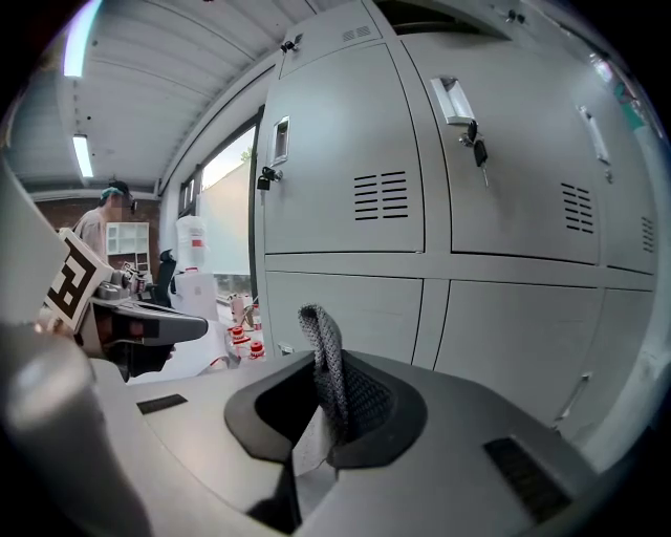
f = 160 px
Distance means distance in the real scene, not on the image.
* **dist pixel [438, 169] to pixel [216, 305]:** 1617 mm
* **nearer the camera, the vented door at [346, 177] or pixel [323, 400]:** Pixel [323, 400]
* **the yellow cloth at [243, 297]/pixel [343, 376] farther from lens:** No yellow cloth in view
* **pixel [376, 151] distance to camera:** 177 mm
